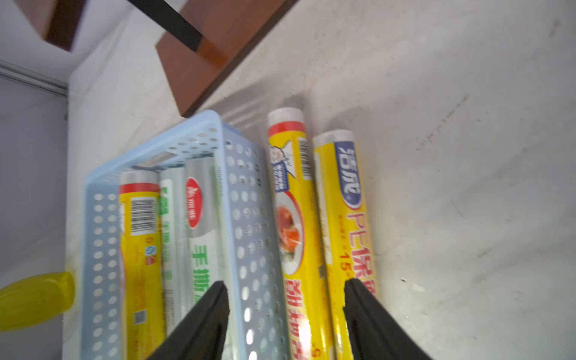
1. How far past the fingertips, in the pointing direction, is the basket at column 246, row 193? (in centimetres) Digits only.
11.1
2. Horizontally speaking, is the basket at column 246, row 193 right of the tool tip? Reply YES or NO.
NO
